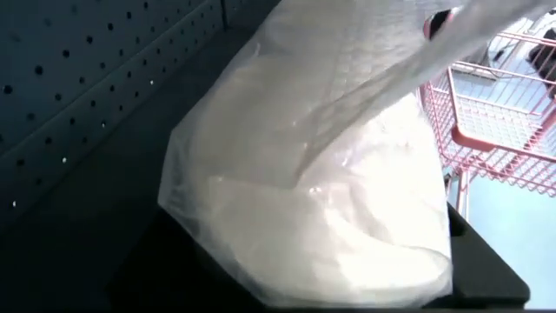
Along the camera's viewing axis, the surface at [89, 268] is 20.9 cm out.
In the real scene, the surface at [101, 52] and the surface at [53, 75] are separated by 4.9 cm, point to point.
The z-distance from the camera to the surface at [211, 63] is 38.8 cm.
